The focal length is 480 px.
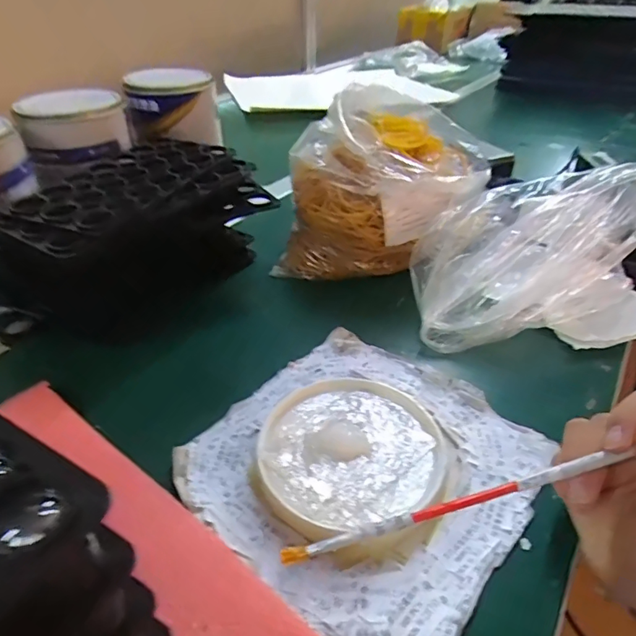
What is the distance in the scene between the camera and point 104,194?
387 millimetres

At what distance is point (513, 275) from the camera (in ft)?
1.600

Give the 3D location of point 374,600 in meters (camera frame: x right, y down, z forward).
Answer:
(0.030, 0.149, 0.255)

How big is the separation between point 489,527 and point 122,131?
1.635ft

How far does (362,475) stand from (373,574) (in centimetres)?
5.6

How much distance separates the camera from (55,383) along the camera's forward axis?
389mm

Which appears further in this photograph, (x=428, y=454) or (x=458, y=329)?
(x=458, y=329)

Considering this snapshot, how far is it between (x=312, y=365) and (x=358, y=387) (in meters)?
0.053

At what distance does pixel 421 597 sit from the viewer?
25.5 centimetres

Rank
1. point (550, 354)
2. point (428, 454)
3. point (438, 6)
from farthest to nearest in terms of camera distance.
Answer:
point (438, 6)
point (550, 354)
point (428, 454)

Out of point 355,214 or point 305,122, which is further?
point 305,122

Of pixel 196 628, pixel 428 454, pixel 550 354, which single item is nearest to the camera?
pixel 196 628

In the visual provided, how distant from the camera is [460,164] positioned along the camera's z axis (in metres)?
0.502

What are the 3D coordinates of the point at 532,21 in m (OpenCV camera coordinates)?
(0.517, -0.716, 1.168)

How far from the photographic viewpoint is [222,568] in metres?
0.261

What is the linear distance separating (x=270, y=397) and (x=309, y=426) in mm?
51

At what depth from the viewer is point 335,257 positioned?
0.485 metres

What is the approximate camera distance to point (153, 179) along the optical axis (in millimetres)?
411

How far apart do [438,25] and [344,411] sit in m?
1.678

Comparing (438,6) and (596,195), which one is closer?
(596,195)

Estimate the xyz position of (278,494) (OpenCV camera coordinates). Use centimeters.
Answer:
(-2.4, 10.5, 28.9)

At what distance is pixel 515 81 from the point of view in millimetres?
1202

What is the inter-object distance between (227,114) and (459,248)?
0.747 meters
